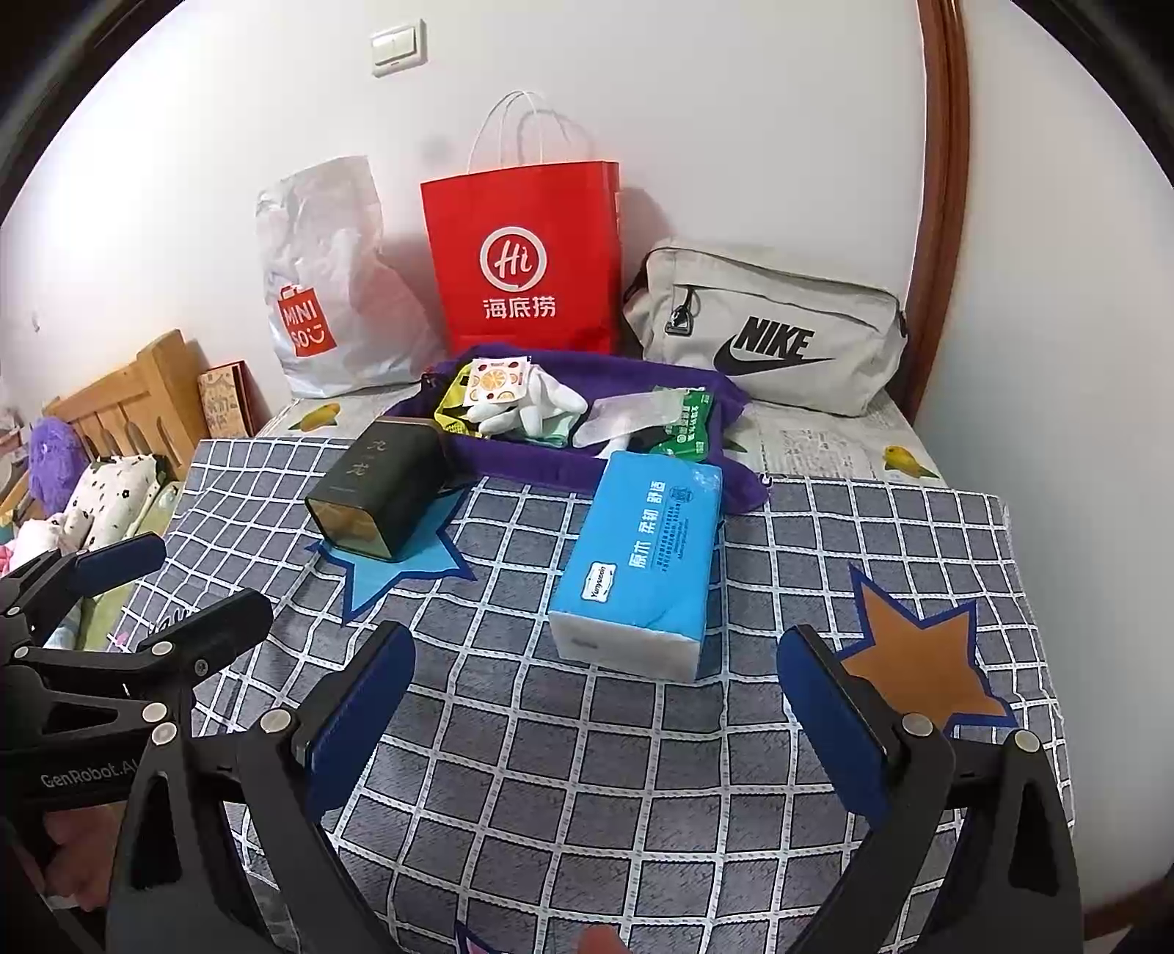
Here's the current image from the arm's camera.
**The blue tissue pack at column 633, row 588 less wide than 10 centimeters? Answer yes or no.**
Yes.

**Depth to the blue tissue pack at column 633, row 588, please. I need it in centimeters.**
25.0 centimeters.

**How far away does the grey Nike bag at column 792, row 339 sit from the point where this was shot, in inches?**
18.2 inches.

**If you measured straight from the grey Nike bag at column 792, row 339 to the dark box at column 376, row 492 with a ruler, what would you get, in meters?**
0.456 meters.

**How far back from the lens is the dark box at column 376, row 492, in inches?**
12.4 inches.

